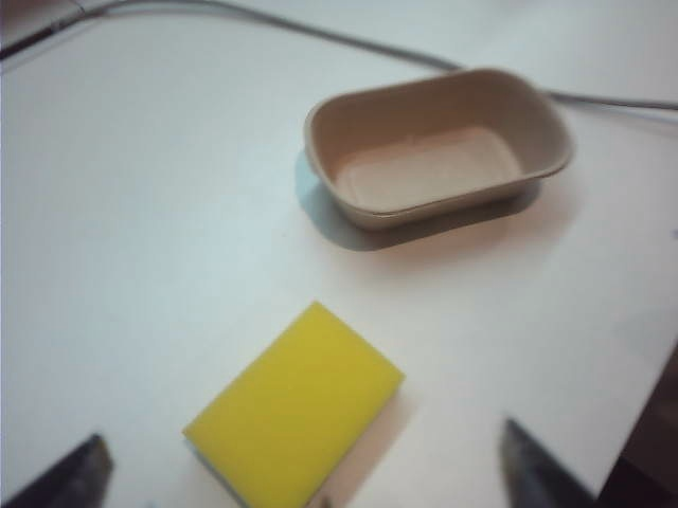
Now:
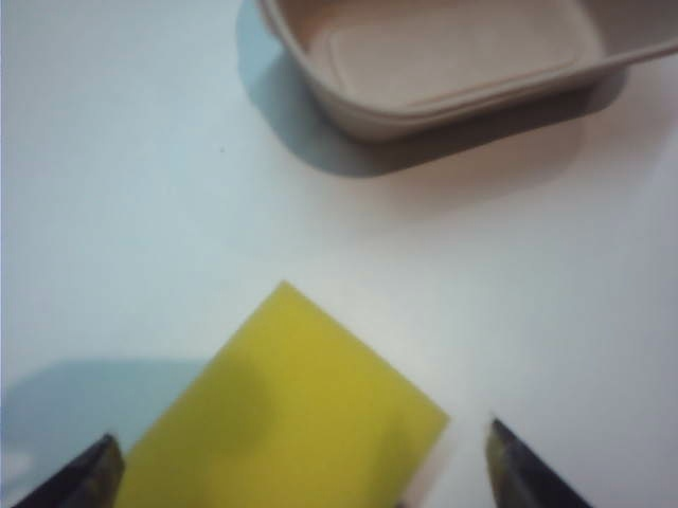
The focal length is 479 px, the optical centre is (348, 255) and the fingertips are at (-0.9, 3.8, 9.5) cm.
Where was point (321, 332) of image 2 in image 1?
[333, 327]
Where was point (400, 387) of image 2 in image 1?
[376, 357]
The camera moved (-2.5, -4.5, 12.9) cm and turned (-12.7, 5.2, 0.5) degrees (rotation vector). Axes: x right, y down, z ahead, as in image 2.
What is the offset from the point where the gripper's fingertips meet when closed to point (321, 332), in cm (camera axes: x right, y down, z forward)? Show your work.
In image 1: (333, 327)
Lens distortion: small
Without the rotation = (333, 327) rotated by (12.7, -5.2, -0.5) degrees = (290, 221)
Parallax in y = 221 - 332 = -111 px
Pixels from centre = 221 - 255 = -34 px
Depth = (focal length × move down - pixels from centre × move ahead) / parallax = (479 × (-4.5) - (-34) × 12.9) / (-111) = (-2155.5 - (-438.6)) / (-111) = -1716.9 / (-111) = 15.5 cm
Right of the camera = (x - centre x) × depth / focal length = (321 - 348) × 15.5 / 479 = -0.9 cm
Down from the camera = (y - centre y) × depth / focal length = (332 - 255) × 15.5 / 479 = 2.5 cm
From the fingertips = (right, down, depth) - fingertips = (-0.9, 2.5, 15.5) - (-0.9, 3.8, 9.5) = (0.0, -1.3, 6.0) cm
Between the fingers? no
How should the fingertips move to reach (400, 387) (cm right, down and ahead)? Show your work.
In image 1: (376, 357)
Lens distortion: small
Without the rotation = (376, 357) rotated by (12.7, -5.2, -0.5) degrees = (333, 249)
Parallax in y = 249 - 387 = -138 px
Pixels from centre = 249 - 255 = -6 px
Depth = (focal length × move down - pixels from centre × move ahead) / parallax = (479 × (-4.5) - (-6) × 12.9) / (-138) = (-2155.5 - (-77.4)) / (-138) = -2078.1 / (-138) = 15.1 cm
Right of the camera = (x - centre x) × depth / focal length = (400 - 348) × 15.1 / 479 = 1.6 cm
Down from the camera = (y - centre y) × depth / focal length = (387 - 255) × 15.1 / 479 = 4.2 cm
From the fingertips = (right, down, depth) - fingertips = (1.6, 4.2, 15.1) - (-0.9, 3.8, 9.5) = (2.5, 0.4, 5.6) cm
Between the fingers? no
